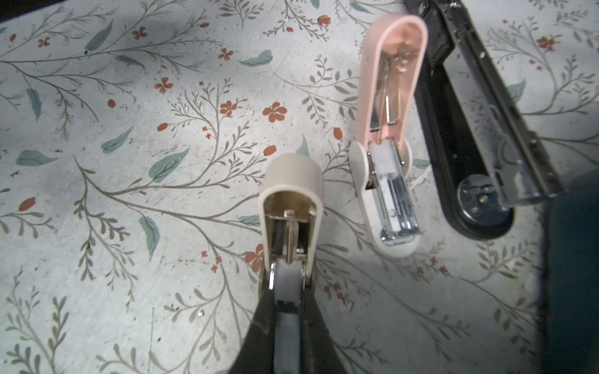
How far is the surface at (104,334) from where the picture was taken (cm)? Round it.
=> 12 centimetres
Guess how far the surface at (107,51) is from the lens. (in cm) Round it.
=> 18 centimetres
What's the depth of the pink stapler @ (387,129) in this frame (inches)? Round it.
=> 5 inches
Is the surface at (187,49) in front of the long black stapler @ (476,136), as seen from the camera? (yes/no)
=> no
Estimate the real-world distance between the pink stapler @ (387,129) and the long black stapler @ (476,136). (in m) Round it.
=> 0.05 metres
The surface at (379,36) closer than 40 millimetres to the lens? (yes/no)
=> no
